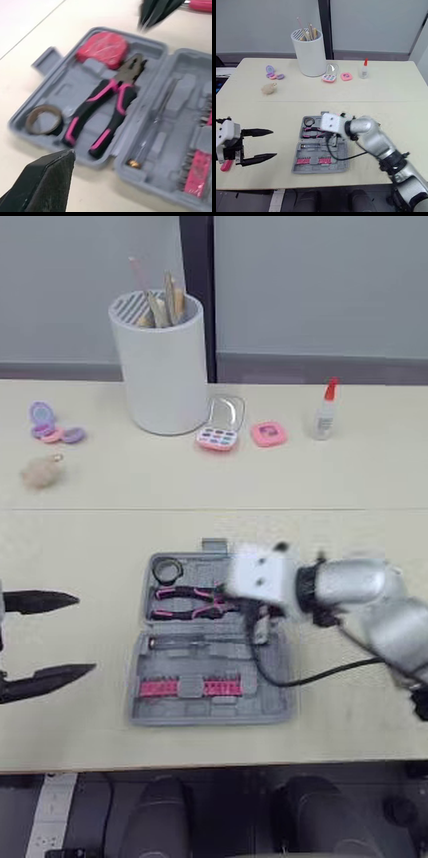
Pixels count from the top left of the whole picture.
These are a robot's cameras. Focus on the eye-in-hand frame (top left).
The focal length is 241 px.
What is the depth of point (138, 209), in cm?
22.0
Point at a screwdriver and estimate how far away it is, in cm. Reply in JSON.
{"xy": [157, 119], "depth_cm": 26.3}
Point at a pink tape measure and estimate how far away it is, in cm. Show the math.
Pixel: (103, 48)
Edge pixels: (83, 44), (126, 54)
Size in pixels = √((126 - 83)² + (54 - 44)²) = 44 px
True size ≈ 6.1 cm
Depth = focal length × true size / size in pixels = 241 × 6.1 / 44 = 33.4 cm
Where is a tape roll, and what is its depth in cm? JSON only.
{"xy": [42, 119], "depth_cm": 26.7}
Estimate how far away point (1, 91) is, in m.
0.304
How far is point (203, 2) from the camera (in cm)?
38.8
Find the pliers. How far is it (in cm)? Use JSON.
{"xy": [102, 100], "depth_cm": 27.9}
